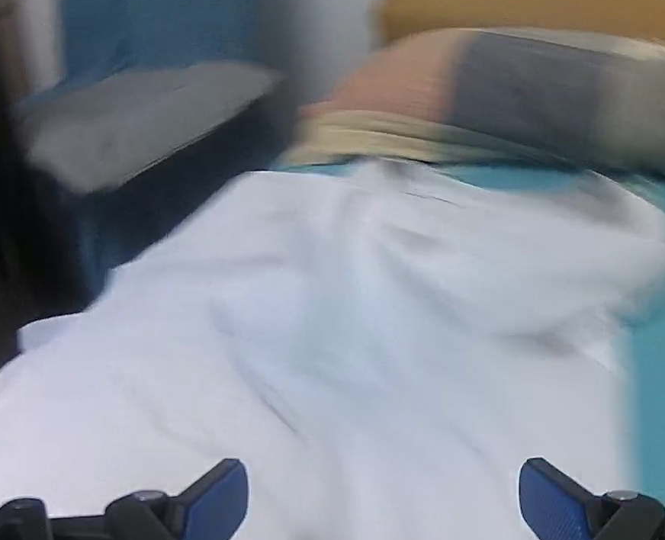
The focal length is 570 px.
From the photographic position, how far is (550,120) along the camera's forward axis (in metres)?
0.505

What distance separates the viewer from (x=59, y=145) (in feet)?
2.246

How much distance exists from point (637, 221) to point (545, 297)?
0.396 feet

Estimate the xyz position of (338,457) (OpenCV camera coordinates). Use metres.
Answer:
(0.002, 0.082, 0.240)

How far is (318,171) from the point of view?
563mm

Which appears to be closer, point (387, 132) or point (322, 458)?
point (322, 458)

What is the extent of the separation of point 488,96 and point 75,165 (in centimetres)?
50.0

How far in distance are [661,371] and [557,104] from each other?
0.313 m

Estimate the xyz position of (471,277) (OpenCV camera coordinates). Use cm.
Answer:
(8.1, 0.4, 32.6)

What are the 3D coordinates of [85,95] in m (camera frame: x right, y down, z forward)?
(-0.430, -0.309, 0.889)

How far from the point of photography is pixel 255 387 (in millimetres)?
292

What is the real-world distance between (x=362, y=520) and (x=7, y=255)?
1.408 meters

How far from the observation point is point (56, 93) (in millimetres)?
1237

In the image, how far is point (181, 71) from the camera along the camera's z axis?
93.3cm

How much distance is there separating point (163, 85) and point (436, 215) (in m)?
0.623

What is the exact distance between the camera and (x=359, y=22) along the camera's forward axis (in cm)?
102.1

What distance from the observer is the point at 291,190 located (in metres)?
0.455

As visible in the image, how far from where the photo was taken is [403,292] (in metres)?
0.327

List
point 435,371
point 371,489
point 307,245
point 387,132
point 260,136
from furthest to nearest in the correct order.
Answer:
1. point 260,136
2. point 387,132
3. point 307,245
4. point 435,371
5. point 371,489

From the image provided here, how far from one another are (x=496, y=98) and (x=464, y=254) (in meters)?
0.244

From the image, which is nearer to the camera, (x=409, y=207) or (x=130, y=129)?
(x=409, y=207)

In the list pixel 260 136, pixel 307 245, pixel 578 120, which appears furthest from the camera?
pixel 260 136
